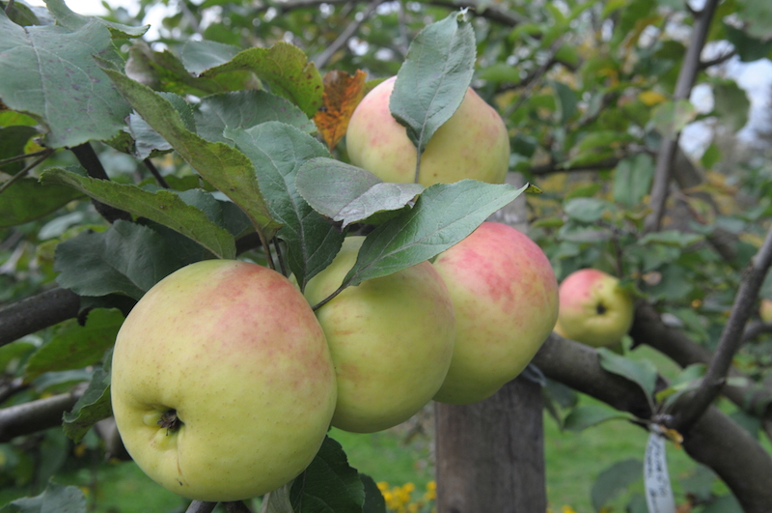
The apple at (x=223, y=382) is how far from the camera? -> About 22.9 cm
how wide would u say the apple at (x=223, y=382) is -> About 7.6 cm
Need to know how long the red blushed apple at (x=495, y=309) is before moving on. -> About 7.6 cm
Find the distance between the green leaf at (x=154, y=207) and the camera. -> About 24.6 cm
